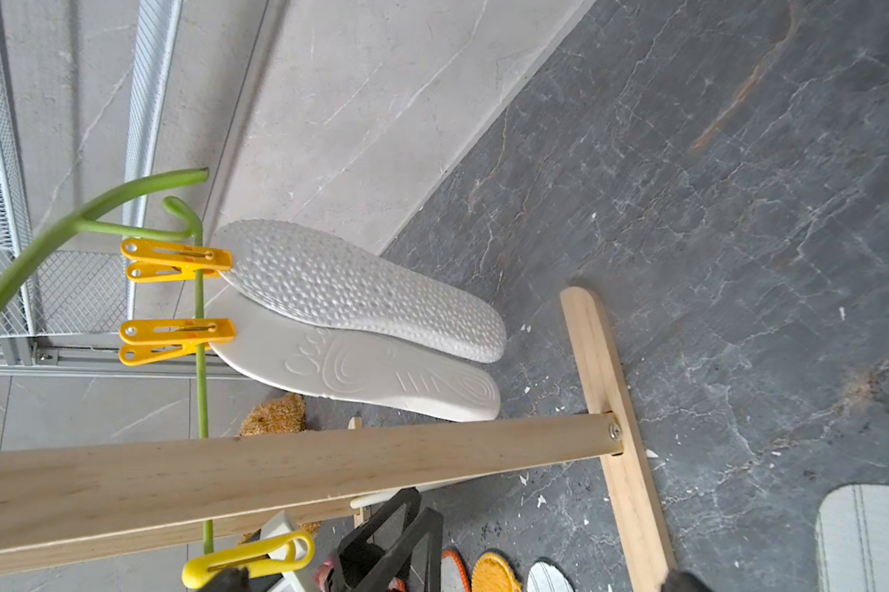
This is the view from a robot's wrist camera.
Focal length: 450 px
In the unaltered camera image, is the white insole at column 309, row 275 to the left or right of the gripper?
left
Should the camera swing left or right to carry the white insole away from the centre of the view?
right
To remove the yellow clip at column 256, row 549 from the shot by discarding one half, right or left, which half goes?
left
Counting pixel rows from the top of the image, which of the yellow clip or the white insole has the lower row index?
the white insole
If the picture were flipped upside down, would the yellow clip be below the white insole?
no
